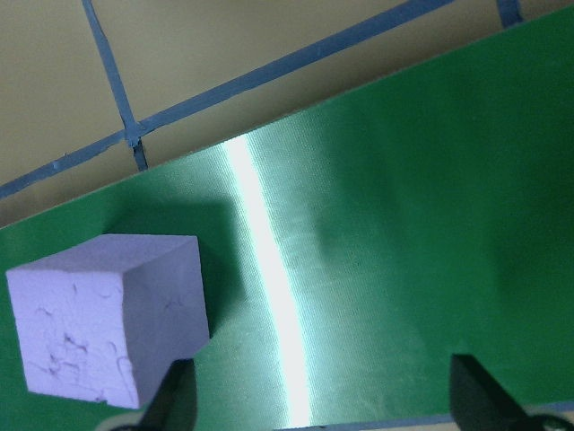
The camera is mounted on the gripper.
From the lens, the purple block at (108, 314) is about 17 cm away.
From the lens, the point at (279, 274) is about 20 cm away.
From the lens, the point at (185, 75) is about 27 cm away.
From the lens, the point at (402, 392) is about 19 cm away.
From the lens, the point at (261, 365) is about 21 cm away.
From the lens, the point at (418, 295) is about 18 cm away.
